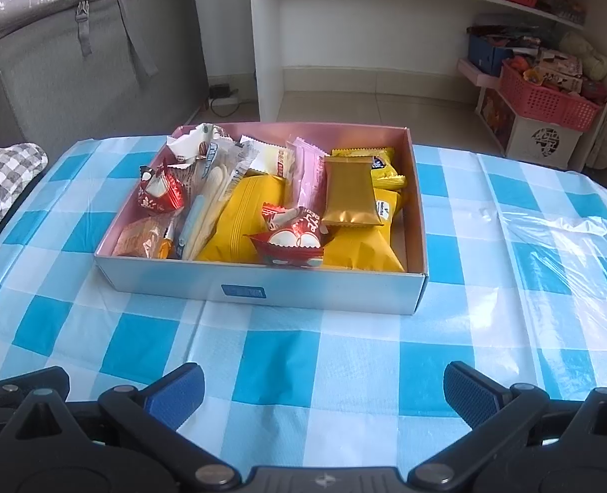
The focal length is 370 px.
Estimate how far from the lens pixel column 199, row 105 is. (in inches) Roughly is fine. Use a full sentence.
The distance between the lens and pixel column 199, row 105 is 44 inches.
Pixel column 216, row 241 and pixel column 348, row 360: distance? (in inches) Roughly is fine. Use a full sentence.
The 3D distance between pixel column 216, row 241 and pixel column 348, row 360 comes to 5 inches.
Pixel column 348, row 360 is how far from the camera? (in inches) Roughly is fine. Use a full sentence.
The distance between the lens and pixel column 348, row 360 is 10 inches.
Is pixel column 370, row 270 located more distant from the camera compared to pixel column 433, row 99?
No.
distance pixel column 370, row 270 and pixel column 433, row 99
(in inches) Roughly is fine. Use a full sentence.
The straight-line distance between pixel column 370, row 270 and pixel column 433, row 99 is 47 inches.
Between pixel column 300, row 193 and pixel column 438, row 132, what's the distance? (in inches) Roughly is fine. Use a full sentence.
The straight-line distance between pixel column 300, row 193 and pixel column 438, row 132 is 38 inches.
How far is pixel column 216, row 241 from where the picture was taken? (in inches) Roughly is fine. Use a full sentence.
Pixel column 216, row 241 has a depth from the camera of 11 inches.
For this image, determine the depth of pixel column 300, row 193. (in inches) Roughly is fine. Use a full sentence.
The range from the camera to pixel column 300, row 193 is 11 inches.
